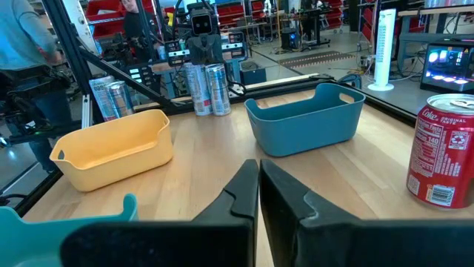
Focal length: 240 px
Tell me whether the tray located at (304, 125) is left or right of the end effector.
Right
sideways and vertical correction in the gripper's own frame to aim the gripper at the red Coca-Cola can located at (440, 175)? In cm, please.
21.1 cm right; 7.8 cm down
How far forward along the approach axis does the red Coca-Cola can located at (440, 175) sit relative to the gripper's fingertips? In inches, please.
5.2 in
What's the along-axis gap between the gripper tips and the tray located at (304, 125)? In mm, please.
283 mm
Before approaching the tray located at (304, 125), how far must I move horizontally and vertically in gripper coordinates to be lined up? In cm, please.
10.2 cm right; 7.3 cm down
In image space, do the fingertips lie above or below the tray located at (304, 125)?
Below
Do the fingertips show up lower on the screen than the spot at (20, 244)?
No
